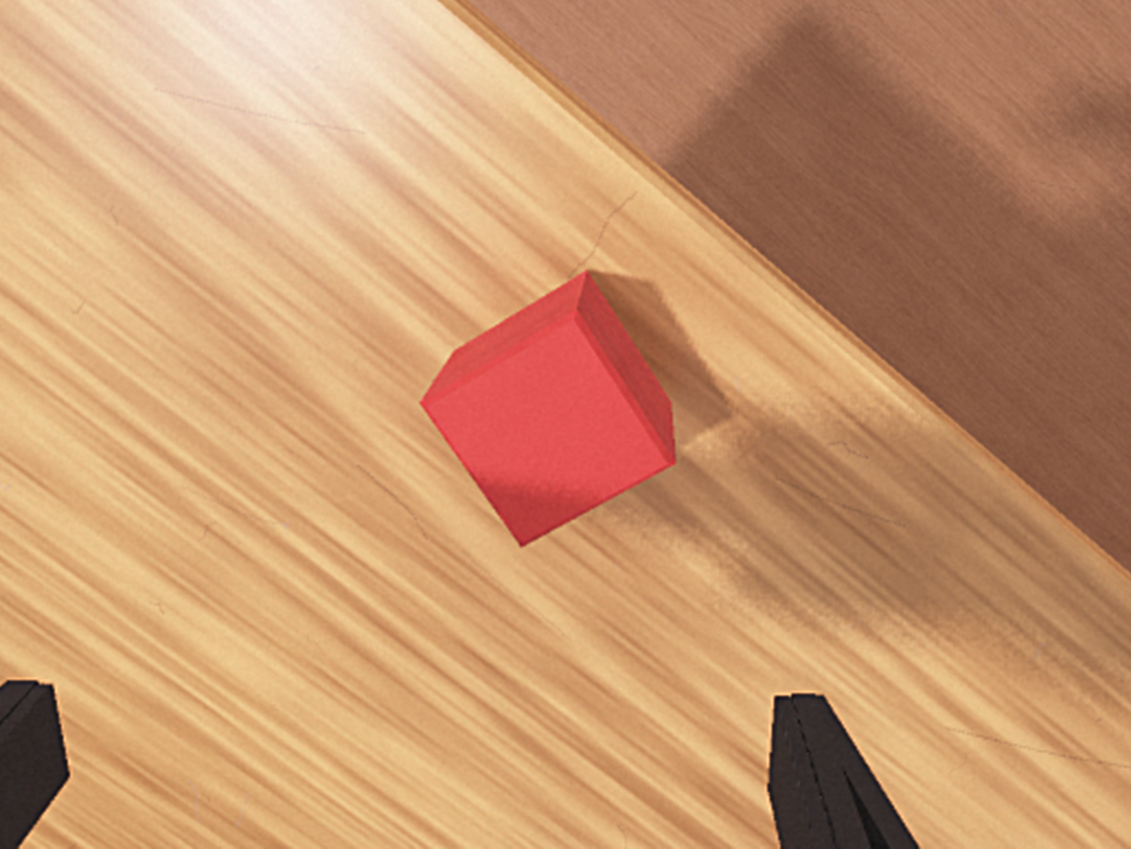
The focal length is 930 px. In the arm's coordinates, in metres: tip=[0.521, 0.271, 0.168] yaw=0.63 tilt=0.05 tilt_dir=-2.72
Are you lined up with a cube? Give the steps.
Cube: at (553, 411)
Where the gripper would land: (504, 471)
Offset right in the picture ≈ 0.009 m
Offset up in the picture ≈ 0.012 m
Picture right, in the arm's axes = (cos(yaw), sin(yaw)) = (cos(0.63), sin(0.63)) = (0.808, 0.589)
Picture up, in the arm's axes = (-sin(yaw), cos(yaw)) = (-0.589, 0.808)
Move = offset right * picture right + offset up * picture up = 0.009 * (0.808, 0.589) + 0.012 * (-0.589, 0.808) = (0.000, 0.015) m
New position = tip + move = (0.521, 0.271) + (0.000, 0.015) = (0.521, 0.286) m
Distance to move = sqrt(0.000^2 + 0.015^2) = 0.015 m
Lined up (within 0.02 m)? 0.015 < 0.02, so yes
